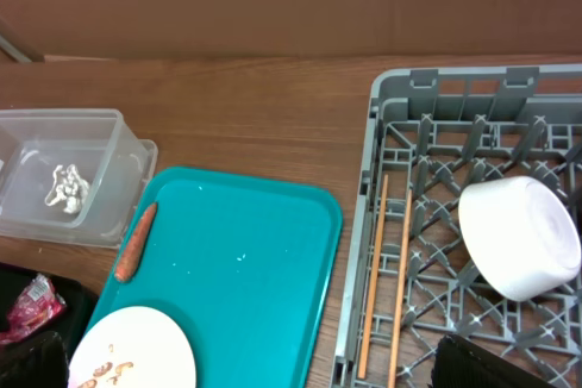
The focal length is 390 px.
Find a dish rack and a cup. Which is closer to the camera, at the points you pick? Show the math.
Dish rack: pixel (460, 117), depth ≈ 47.8 cm
Cup: pixel (518, 227), depth ≈ 32.6 cm
Comparison: 32.6 < 47.8
Closer: cup
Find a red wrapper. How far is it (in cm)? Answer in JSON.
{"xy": [39, 304], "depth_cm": 55.5}
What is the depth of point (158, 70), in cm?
72.7
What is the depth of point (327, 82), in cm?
59.5
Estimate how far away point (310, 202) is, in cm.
51.7
